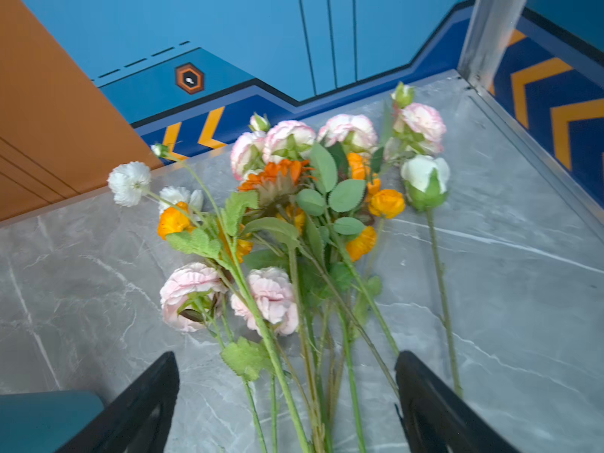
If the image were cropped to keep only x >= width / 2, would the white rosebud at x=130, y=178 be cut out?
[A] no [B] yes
[B] yes
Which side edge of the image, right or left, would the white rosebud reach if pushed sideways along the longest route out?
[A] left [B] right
[B] right
